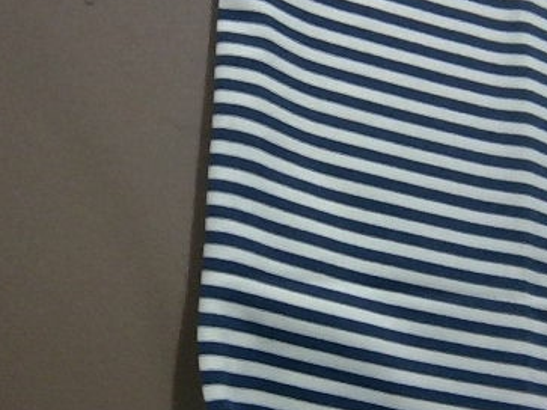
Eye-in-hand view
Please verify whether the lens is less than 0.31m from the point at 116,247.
Yes.
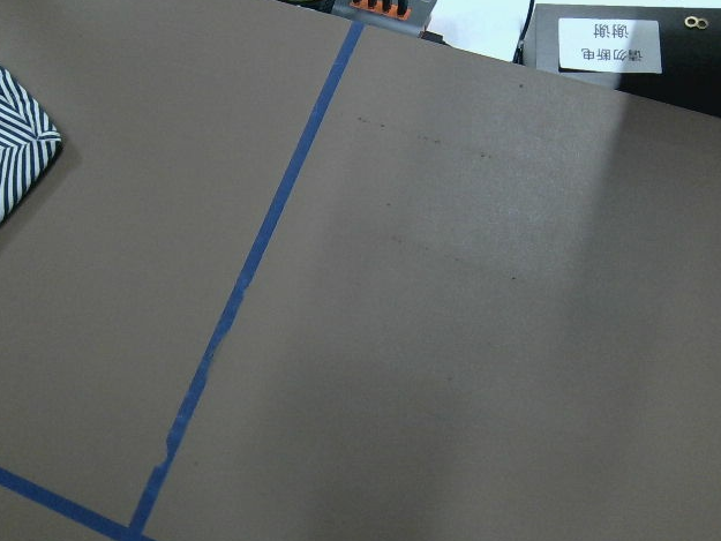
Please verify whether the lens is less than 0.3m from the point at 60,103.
No.
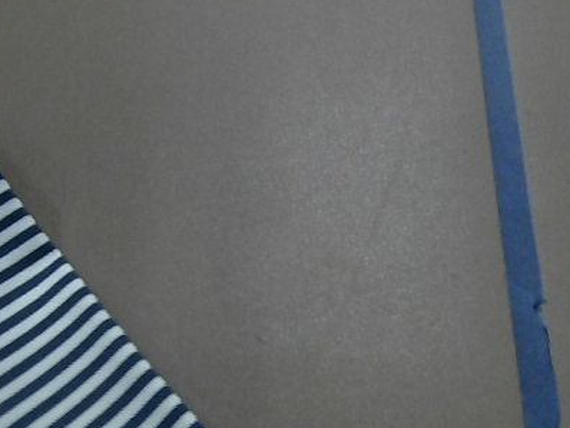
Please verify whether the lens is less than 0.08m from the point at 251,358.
No.
